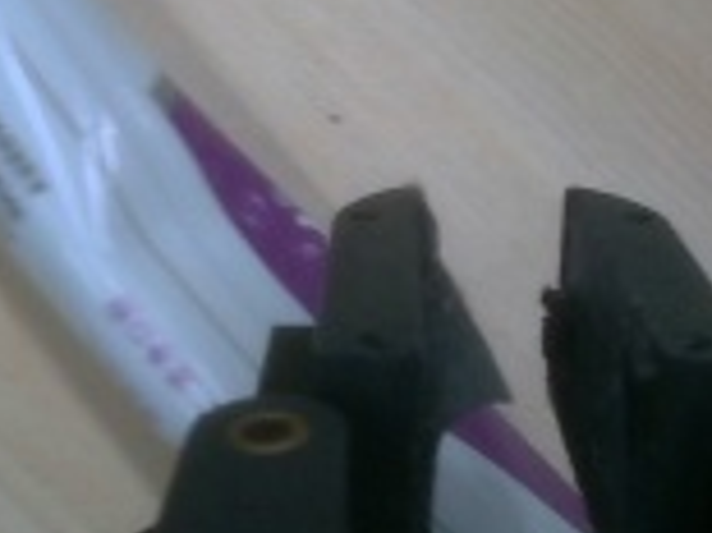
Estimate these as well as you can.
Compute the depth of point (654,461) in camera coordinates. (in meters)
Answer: That's 0.076 m.
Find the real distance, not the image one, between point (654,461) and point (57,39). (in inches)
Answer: Best guess: 3.8 in.
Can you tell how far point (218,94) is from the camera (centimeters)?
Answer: It's roughly 16.0 cm from the lens.
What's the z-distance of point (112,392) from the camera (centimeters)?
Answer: About 14.9 cm.
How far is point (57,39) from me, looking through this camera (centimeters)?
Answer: It's 13.3 cm away.
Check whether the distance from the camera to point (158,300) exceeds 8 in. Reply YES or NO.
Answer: NO
